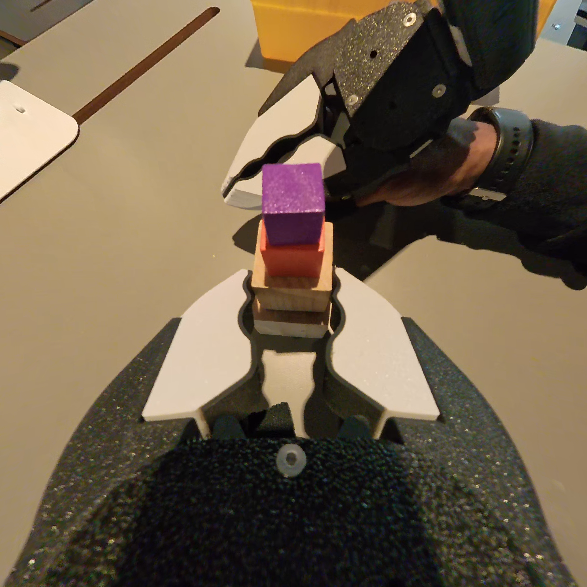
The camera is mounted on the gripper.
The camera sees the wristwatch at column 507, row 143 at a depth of 163 millimeters.
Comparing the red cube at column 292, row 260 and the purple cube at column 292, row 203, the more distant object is the red cube.
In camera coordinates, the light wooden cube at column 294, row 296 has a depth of 123 millimeters.
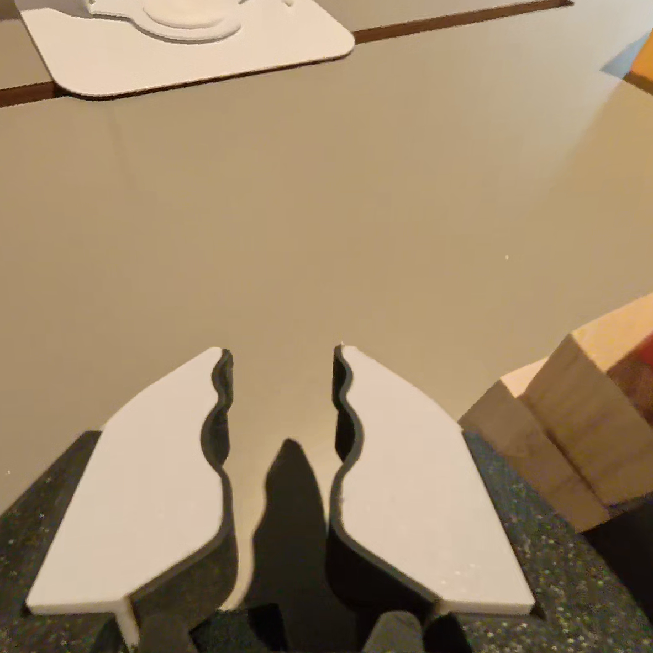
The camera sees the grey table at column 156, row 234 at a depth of 233 millimeters.
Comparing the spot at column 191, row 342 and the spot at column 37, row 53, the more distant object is the spot at column 37, row 53.
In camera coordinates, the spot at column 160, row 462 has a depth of 80 millimeters.
